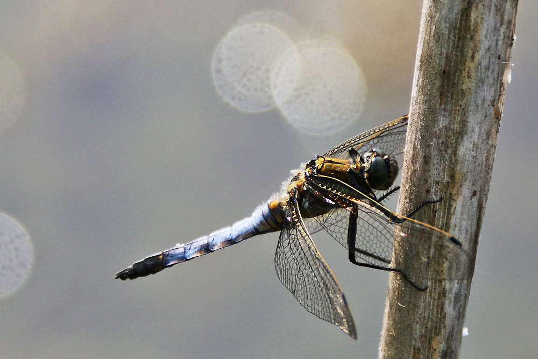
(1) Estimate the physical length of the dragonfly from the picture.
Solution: Roughly 4.9 cm.
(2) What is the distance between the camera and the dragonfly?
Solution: Estimated at 6.4 cm.
